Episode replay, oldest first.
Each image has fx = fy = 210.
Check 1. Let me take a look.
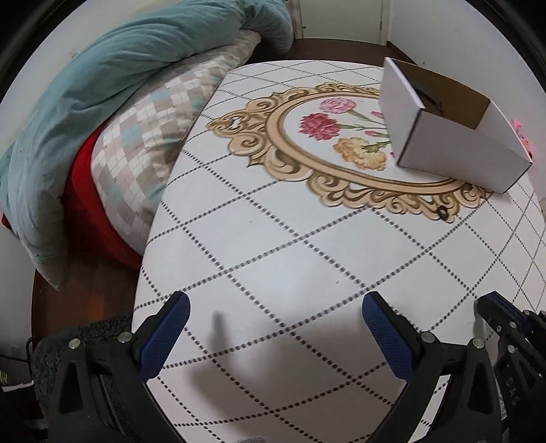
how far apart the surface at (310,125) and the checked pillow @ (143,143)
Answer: 21.0 cm
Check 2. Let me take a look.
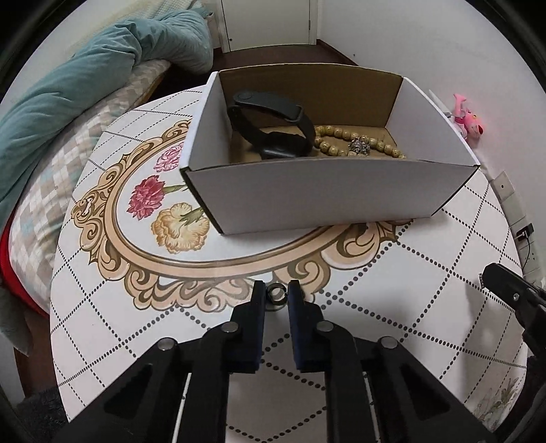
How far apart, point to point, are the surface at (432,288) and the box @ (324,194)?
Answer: 11.3 cm
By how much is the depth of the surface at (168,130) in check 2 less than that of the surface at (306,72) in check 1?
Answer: 5.3 cm
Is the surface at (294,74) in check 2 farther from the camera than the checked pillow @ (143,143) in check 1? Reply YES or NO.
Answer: NO
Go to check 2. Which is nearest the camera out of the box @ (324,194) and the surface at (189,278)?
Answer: The box @ (324,194)
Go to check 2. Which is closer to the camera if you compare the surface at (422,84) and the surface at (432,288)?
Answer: The surface at (432,288)
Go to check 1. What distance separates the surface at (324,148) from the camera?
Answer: 18.9 cm
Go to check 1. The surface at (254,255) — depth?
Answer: 15.7 cm
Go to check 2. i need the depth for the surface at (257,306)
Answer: 9.6 cm
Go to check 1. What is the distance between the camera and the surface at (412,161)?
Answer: 15.9 cm
